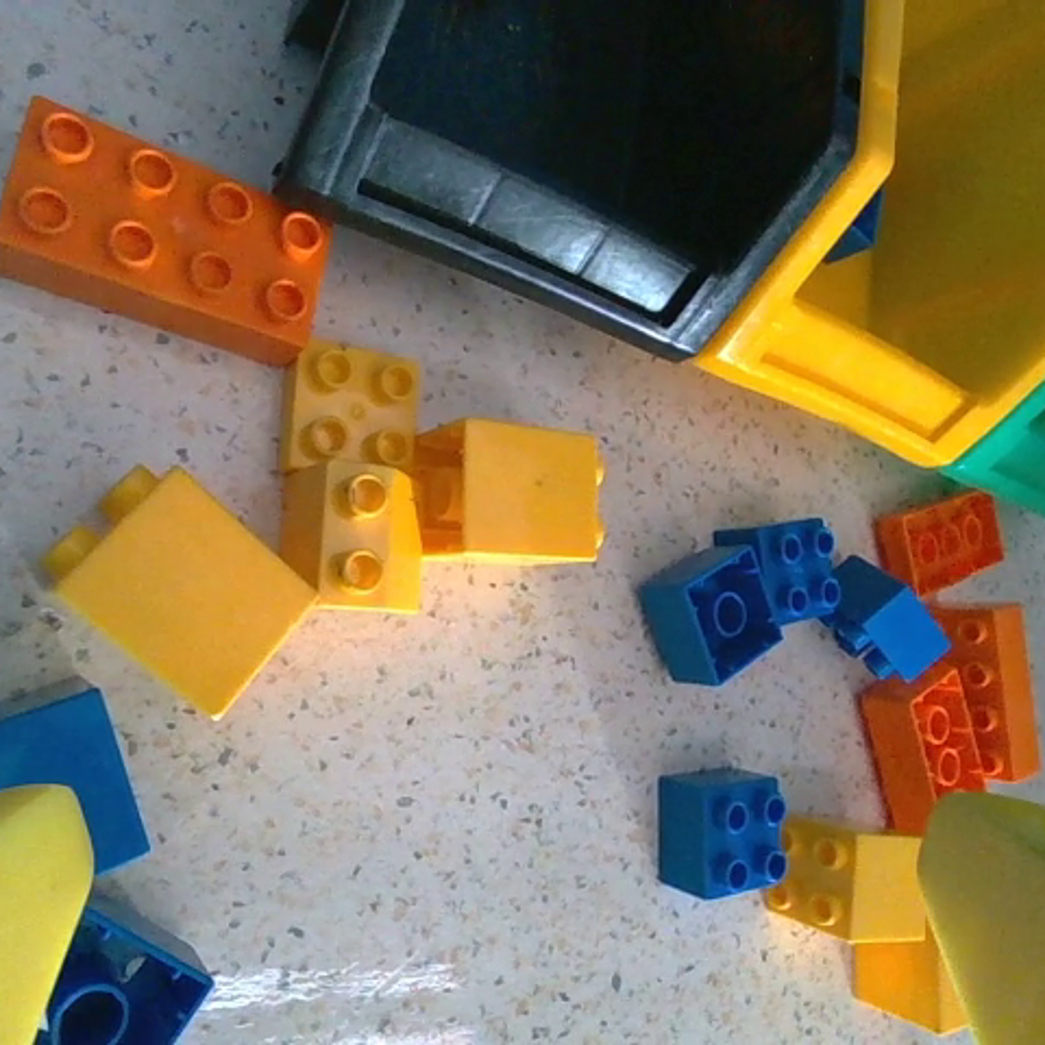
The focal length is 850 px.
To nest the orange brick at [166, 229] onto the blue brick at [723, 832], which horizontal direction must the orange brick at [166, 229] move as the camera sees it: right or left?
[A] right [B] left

A

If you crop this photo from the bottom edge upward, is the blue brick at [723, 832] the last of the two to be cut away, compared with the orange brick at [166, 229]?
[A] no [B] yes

A

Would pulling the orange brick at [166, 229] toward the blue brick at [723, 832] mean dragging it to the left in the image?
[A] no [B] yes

A

